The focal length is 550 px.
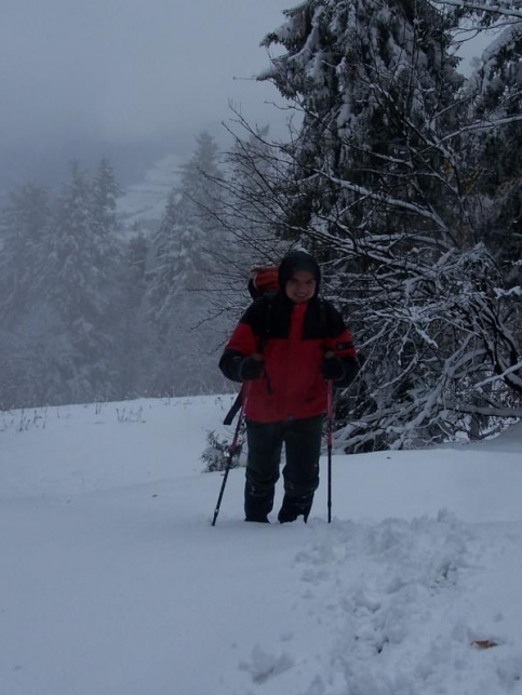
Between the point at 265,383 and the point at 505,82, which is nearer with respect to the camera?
the point at 265,383

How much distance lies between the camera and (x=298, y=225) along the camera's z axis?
789 centimetres

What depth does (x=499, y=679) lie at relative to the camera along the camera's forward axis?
1743mm

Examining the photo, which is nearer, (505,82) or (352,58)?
(505,82)

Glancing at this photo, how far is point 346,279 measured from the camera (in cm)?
811

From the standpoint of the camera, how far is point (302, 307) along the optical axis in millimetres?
3842

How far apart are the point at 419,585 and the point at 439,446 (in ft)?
14.1

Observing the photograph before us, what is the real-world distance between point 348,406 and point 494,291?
391cm

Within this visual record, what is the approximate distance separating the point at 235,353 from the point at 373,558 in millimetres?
1569

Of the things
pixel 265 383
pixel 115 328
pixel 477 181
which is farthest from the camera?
pixel 115 328

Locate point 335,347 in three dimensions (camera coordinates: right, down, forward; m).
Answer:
(0.52, 0.00, 3.86)

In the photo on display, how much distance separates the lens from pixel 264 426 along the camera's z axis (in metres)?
3.94

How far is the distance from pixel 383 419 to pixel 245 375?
511cm

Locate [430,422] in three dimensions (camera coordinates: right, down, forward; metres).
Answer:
(2.24, 0.99, 7.23)

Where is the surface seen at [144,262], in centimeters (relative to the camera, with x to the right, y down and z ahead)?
(-840, -615, 4021)

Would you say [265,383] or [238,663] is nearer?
[238,663]

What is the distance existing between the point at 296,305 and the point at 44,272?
121ft

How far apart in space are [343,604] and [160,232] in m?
36.3

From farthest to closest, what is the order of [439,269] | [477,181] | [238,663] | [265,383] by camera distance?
[477,181] > [439,269] > [265,383] > [238,663]

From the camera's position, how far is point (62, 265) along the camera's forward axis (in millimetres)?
36891

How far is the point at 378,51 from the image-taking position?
30.7 ft

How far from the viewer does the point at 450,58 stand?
975cm

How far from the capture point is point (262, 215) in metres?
8.24
